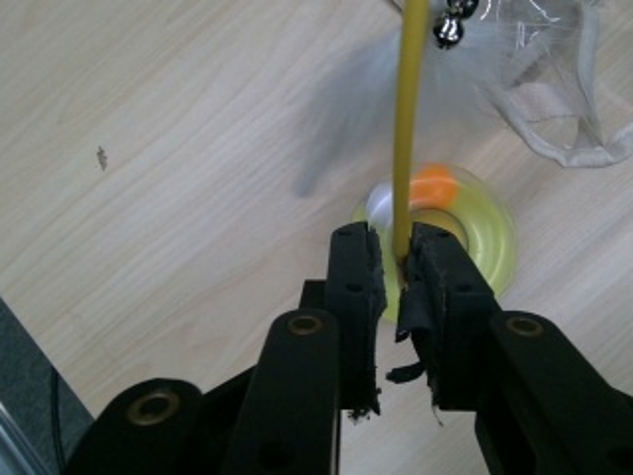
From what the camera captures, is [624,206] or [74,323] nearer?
[624,206]

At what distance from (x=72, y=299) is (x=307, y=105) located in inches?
7.91

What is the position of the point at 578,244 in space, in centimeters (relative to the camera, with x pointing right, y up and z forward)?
(16.3, -0.4, 25.3)

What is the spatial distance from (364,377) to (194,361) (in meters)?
0.228

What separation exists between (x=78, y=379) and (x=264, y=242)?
0.153 meters

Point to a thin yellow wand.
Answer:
(406, 119)

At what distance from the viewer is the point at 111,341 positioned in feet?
0.958

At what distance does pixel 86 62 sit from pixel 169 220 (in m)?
0.123

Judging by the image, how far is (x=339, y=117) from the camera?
0.276 metres

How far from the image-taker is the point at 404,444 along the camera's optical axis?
10.41 inches

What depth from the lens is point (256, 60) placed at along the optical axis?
0.937 feet

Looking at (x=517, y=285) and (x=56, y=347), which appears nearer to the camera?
(x=517, y=285)

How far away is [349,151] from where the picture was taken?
27.5 centimetres

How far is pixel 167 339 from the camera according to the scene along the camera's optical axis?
0.941ft

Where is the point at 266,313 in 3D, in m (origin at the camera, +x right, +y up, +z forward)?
(-0.032, -0.049, 0.278)

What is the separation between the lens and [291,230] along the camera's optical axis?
0.912 feet

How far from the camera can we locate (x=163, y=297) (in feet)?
0.945
